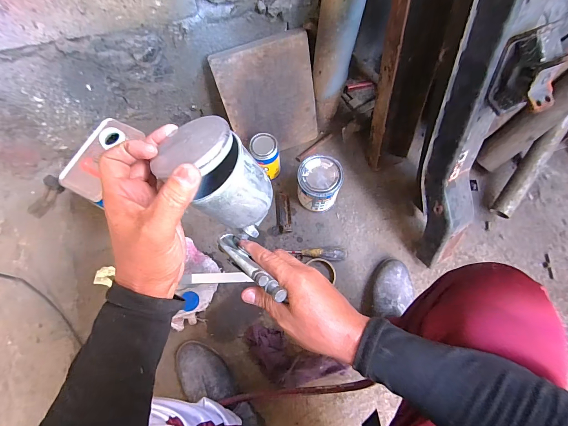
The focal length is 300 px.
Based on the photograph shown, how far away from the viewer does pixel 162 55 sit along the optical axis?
2.112ft

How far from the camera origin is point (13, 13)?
1.634 ft

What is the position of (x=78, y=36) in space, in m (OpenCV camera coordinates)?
(-0.385, -0.330, 0.559)

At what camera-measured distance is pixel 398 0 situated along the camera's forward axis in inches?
19.72

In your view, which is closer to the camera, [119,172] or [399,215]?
[119,172]

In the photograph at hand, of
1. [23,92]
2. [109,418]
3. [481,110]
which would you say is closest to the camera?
[109,418]

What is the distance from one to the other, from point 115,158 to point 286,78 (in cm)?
55.0

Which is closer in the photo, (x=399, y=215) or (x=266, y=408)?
(x=266, y=408)

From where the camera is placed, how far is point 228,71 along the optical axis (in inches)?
25.97

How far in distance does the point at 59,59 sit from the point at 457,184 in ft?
2.736

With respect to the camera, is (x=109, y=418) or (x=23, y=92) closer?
(x=109, y=418)

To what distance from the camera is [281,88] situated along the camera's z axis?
0.725m

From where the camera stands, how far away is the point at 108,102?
71.9 cm

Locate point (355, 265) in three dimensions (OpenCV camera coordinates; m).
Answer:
(0.183, 0.133, 0.760)

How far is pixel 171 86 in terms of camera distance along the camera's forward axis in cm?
72.7

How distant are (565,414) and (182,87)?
32.86 inches

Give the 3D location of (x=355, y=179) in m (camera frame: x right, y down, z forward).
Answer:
(0.198, -0.095, 0.833)

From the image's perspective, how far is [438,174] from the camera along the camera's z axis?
0.579 metres

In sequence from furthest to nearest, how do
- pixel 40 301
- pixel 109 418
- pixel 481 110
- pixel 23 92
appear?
pixel 40 301, pixel 23 92, pixel 481 110, pixel 109 418

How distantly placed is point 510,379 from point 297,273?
199 mm

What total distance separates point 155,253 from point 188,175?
66 mm

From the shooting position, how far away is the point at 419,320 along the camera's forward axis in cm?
39.2

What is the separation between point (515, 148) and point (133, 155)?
34.10 inches
